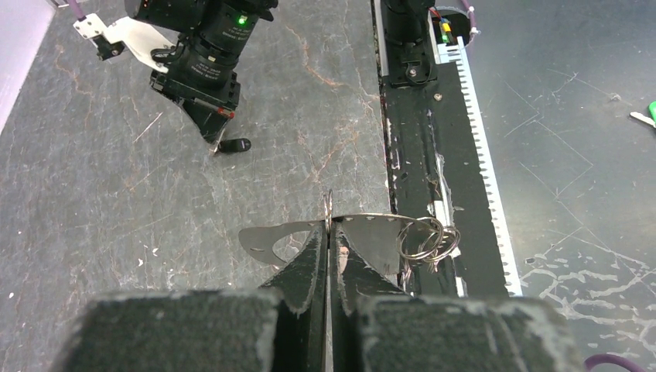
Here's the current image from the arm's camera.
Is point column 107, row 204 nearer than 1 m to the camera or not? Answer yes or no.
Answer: Yes
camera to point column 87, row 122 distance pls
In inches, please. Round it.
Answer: Approx. 23 in
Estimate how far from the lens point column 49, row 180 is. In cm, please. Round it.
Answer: Approx. 55 cm
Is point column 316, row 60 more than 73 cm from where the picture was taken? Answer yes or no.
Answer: No
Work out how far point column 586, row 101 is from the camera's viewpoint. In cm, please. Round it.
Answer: Approx. 44 cm
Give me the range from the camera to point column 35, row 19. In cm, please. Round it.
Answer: Approx. 73 cm
